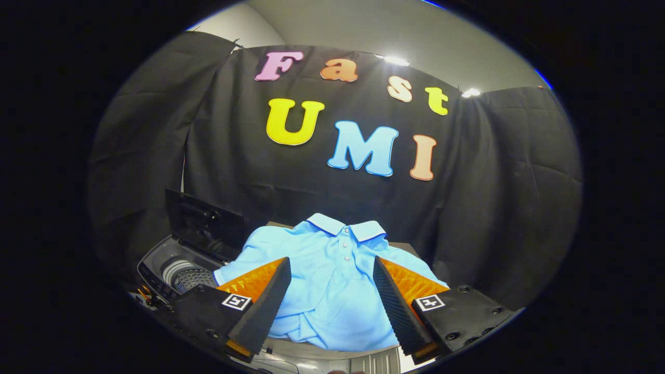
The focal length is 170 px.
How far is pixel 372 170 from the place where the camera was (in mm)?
859

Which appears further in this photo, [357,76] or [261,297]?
[357,76]

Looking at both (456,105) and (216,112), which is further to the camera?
(456,105)

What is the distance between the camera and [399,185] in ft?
2.865

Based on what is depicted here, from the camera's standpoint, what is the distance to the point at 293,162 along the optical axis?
34.50 inches

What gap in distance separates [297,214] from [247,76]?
3.465 ft

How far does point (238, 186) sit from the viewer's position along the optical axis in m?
0.842

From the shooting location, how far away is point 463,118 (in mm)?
797

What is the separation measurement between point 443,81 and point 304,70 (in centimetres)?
100.1

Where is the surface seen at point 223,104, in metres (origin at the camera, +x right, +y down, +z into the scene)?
(-0.673, -0.574, 0.680)

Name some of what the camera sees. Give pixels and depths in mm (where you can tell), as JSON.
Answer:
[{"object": "small grey washing machine", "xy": [179, 270]}, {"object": "light blue polo shirt", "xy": [332, 275], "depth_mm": 204}, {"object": "pale grey ridged panel", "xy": [363, 358]}]

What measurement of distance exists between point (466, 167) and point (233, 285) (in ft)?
3.674

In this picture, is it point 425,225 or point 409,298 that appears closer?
point 409,298

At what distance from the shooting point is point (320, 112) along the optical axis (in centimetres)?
82.1

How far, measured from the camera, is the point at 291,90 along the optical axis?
778 mm

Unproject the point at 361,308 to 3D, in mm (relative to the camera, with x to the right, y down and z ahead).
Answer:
(26, 147, 134)

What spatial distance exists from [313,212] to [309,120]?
0.585 metres

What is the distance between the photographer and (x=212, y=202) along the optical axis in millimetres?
792
